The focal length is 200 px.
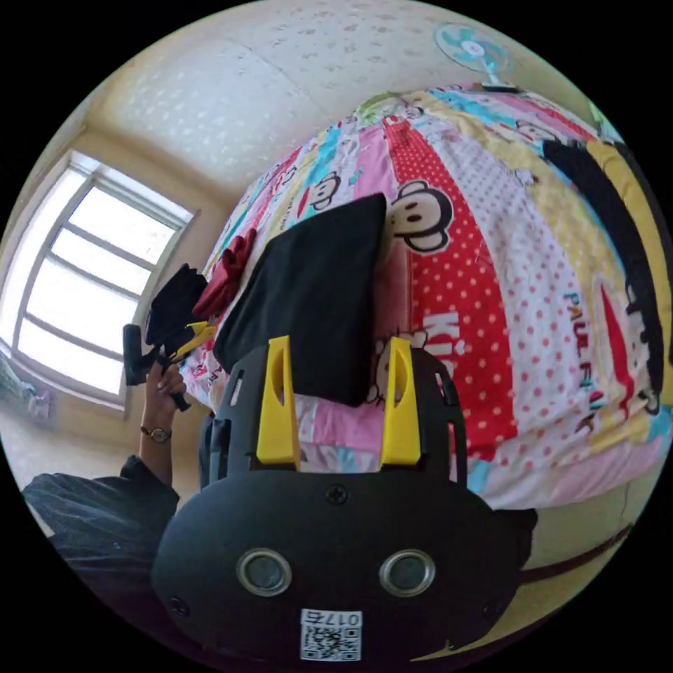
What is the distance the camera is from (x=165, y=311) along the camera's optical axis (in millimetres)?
526

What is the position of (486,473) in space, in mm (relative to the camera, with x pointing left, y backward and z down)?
(-126, -117, 110)

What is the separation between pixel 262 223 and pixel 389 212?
20.86 inches

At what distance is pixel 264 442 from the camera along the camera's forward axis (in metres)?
0.063

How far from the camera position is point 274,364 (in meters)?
0.093

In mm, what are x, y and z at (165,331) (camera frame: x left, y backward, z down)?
(615, -540, -44)

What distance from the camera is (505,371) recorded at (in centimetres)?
13.2

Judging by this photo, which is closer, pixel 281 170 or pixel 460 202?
pixel 460 202

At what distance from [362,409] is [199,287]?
0.800 m

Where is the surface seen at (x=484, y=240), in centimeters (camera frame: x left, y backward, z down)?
(-17.3, -17.4, -12.2)

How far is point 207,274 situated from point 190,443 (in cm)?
126.7

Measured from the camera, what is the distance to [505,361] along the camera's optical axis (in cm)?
13.5

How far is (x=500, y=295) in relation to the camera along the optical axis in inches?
5.99

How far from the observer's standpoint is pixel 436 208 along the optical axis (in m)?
0.224

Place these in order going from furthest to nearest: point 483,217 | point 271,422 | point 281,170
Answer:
point 281,170 → point 483,217 → point 271,422

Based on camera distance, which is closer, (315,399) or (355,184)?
(315,399)

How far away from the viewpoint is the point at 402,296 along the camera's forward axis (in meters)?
0.213

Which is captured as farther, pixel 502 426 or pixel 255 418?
pixel 502 426

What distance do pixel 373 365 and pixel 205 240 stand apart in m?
1.811

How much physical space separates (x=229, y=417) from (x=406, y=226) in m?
0.302

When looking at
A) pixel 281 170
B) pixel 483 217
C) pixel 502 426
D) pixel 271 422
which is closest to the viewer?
pixel 271 422

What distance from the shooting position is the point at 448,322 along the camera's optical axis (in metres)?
0.174

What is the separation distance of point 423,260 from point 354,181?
0.333m
